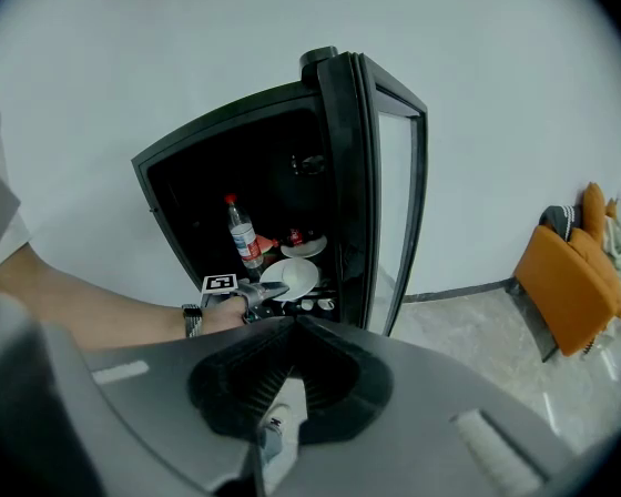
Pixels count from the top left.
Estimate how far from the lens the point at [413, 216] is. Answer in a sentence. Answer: I'd estimate 0.444 m.
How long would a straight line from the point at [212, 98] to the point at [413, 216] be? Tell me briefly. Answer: Somewhere around 0.823 m.
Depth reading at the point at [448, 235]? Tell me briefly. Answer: Somewhere near 0.702 m.
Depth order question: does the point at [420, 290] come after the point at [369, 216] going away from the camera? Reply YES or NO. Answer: YES
